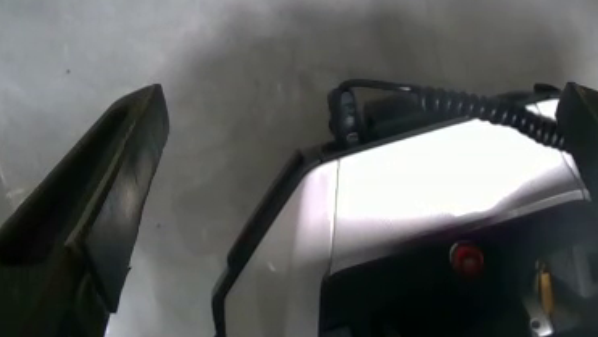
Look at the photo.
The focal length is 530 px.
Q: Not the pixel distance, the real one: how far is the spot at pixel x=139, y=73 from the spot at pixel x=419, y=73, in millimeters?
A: 348 mm
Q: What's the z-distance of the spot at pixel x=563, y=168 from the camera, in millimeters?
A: 447 mm
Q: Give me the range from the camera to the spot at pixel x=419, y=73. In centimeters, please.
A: 66 cm
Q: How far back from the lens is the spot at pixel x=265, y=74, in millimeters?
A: 653 mm
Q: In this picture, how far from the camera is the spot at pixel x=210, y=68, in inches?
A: 25 in
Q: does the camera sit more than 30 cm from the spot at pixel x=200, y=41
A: Yes
